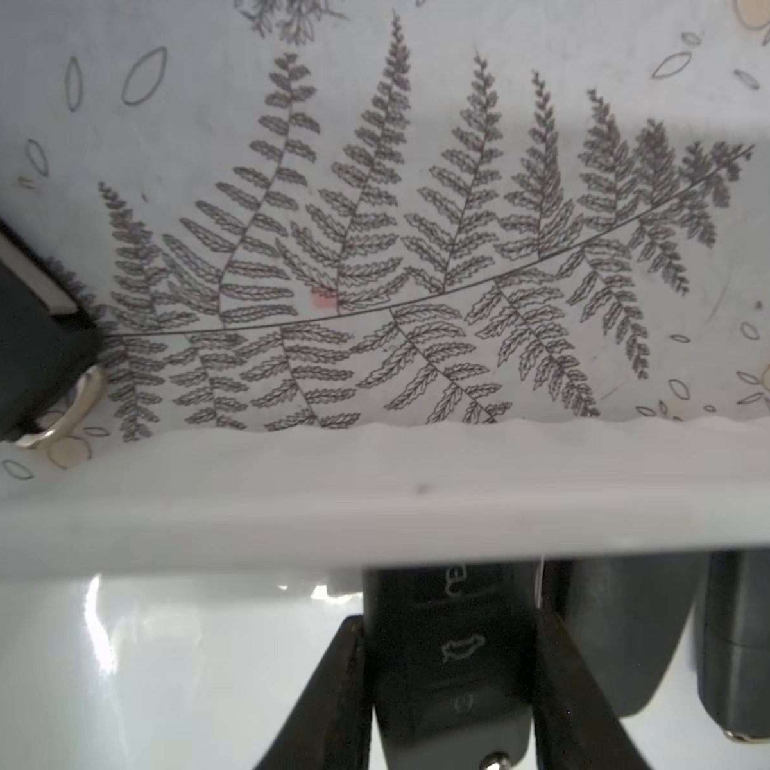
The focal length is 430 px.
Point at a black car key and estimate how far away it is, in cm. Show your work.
Pixel: (448, 618)
Edge pixels: (369, 666), (531, 666)
Size in the image = 531 - 369 = 162 px
Actual size ≈ 2.9 cm
Depth = focal length * actual size / size in the image = 430 * 2.9 / 162 = 7.7 cm
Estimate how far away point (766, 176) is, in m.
0.102
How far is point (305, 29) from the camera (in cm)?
8.7
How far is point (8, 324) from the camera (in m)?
0.078
